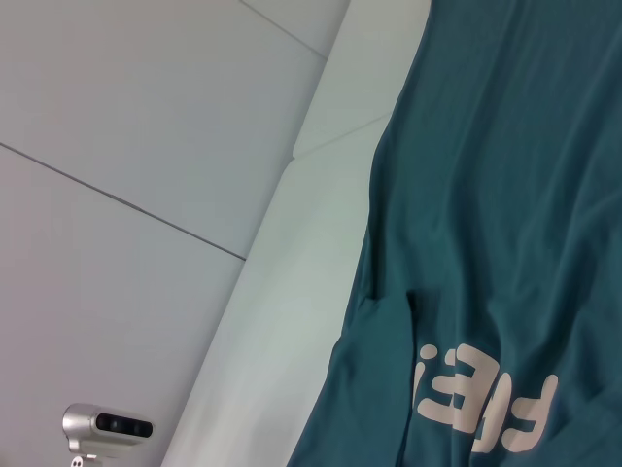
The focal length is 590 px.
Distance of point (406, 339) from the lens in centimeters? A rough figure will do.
47 centimeters.
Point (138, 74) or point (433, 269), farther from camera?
Point (138, 74).
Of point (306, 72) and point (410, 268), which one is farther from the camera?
Point (306, 72).
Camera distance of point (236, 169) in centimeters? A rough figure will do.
99 centimeters.
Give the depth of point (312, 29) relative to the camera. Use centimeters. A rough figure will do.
105 centimeters.
